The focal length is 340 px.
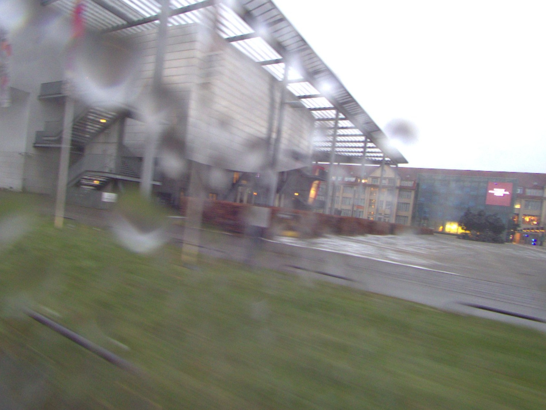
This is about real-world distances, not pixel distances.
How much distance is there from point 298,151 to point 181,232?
5862 millimetres

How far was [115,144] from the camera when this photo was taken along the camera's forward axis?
22.5m

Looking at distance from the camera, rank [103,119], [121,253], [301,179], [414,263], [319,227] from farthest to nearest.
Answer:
1. [301,179]
2. [103,119]
3. [319,227]
4. [414,263]
5. [121,253]

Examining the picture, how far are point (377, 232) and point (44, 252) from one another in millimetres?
29144

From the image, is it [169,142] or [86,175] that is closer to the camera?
[86,175]

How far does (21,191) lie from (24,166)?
2.68m

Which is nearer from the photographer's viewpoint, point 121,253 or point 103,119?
point 121,253

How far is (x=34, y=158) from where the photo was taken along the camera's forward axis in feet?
96.0

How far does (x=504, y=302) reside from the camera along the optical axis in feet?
24.6

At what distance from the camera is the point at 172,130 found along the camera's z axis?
25243 millimetres

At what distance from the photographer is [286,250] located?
37.1ft

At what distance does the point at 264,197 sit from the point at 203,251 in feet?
9.94

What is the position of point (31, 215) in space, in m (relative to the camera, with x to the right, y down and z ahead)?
(-9.10, 0.38, 12.40)

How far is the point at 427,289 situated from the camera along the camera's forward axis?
7.84 meters

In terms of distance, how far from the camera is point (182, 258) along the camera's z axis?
25.3ft

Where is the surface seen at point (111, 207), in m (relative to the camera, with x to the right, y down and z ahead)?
(-11.00, 0.18, 22.52)

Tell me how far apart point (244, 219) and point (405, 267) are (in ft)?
21.6

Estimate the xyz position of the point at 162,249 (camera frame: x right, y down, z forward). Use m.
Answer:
(-2.85, 1.10, 8.56)

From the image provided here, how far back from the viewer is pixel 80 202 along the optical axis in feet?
68.0

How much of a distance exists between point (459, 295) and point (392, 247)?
11.6 m

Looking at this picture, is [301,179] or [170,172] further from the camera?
[301,179]

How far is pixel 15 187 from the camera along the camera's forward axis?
1149 inches

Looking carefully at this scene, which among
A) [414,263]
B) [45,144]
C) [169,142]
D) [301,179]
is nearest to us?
[414,263]
